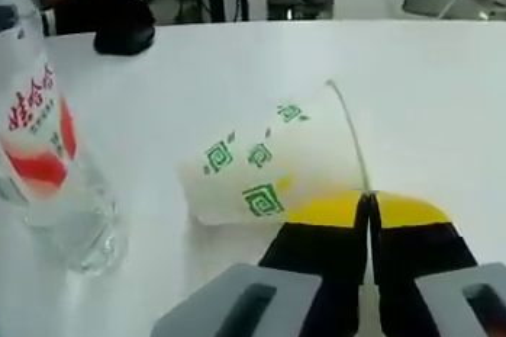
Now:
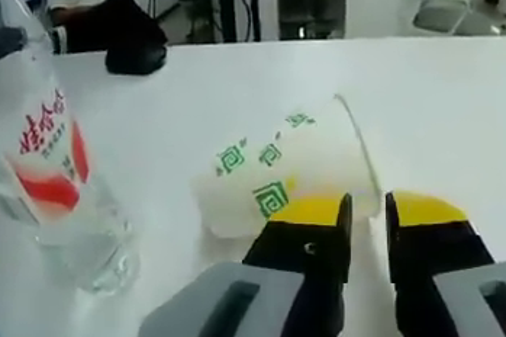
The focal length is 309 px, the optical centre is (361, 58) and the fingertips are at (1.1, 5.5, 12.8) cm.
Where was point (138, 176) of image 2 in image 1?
[126, 157]
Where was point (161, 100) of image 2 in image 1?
[150, 82]
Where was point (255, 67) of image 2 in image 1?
[244, 48]
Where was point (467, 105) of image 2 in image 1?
[458, 88]
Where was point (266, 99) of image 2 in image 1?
[254, 82]
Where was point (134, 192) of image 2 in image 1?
[122, 174]
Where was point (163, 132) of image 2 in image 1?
[151, 113]
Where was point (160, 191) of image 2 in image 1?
[148, 172]
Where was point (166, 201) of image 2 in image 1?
[154, 183]
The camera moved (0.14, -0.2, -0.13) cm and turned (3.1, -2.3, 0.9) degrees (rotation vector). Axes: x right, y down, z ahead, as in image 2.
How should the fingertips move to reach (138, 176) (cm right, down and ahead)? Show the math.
In image 1: (126, 157)
Lens distortion: too large to triangulate
Depth by eye ≈ 16.8 cm
Right of the camera ≈ -16.2 cm
Down from the camera ≈ 8.6 cm
Offset = (right, down, depth) − fingertips = (-16.2, 8.6, 16.8) − (1.1, 5.5, 12.8) = (-17.3, 3.1, 4.0) cm
Would closing now pinch that exact spot? no
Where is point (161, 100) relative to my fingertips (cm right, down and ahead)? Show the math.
In image 1: (150, 82)
Lens distortion: too large to triangulate
Depth by eye ≈ 26.6 cm
Right of the camera ≈ -20.5 cm
Down from the camera ≈ 4.4 cm
Offset = (right, down, depth) − fingertips = (-20.5, 4.4, 26.6) − (1.1, 5.5, 12.8) = (-21.6, -1.1, 13.8) cm
Would closing now pinch that exact spot? no
